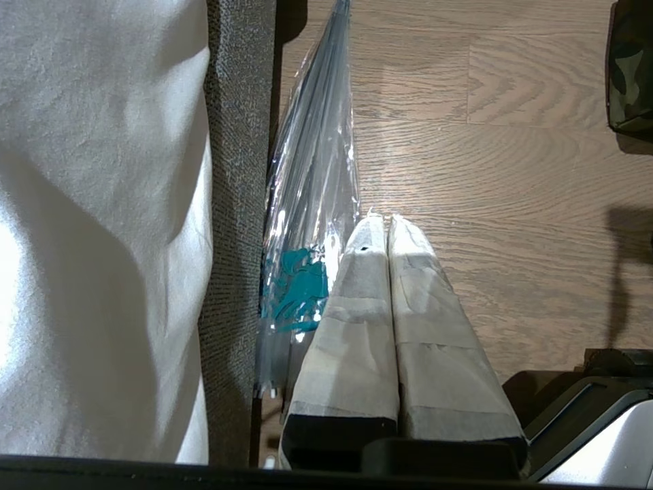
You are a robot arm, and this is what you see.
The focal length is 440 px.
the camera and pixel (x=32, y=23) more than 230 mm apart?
no

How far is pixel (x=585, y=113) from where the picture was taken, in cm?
61.0 cm

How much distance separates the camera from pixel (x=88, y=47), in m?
0.176 m

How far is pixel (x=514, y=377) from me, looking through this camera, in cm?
59.5 cm

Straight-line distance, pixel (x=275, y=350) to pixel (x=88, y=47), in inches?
15.5 in

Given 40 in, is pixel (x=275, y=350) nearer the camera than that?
yes

